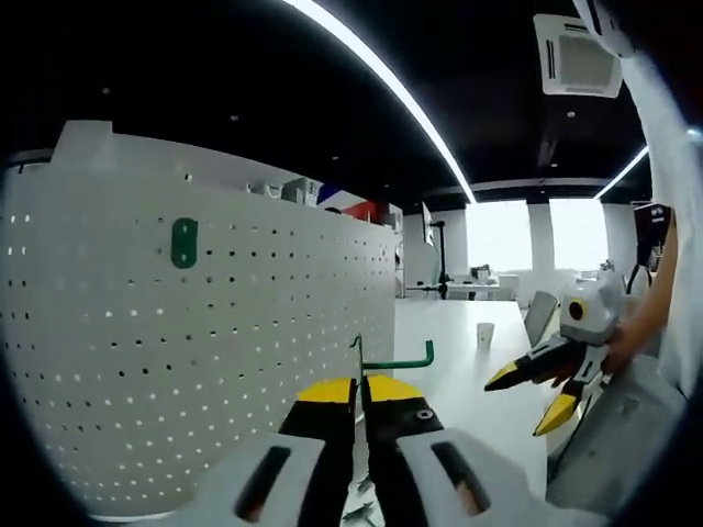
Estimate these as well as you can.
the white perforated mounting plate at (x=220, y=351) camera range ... 0.6 ft.
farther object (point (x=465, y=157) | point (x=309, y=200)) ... Point (x=465, y=157).
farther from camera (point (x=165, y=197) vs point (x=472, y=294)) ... Point (x=472, y=294).
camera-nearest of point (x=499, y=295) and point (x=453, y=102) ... Point (x=453, y=102).
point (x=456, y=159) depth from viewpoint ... 9.7 ft.
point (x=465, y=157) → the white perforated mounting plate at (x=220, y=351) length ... 13.8 ft.
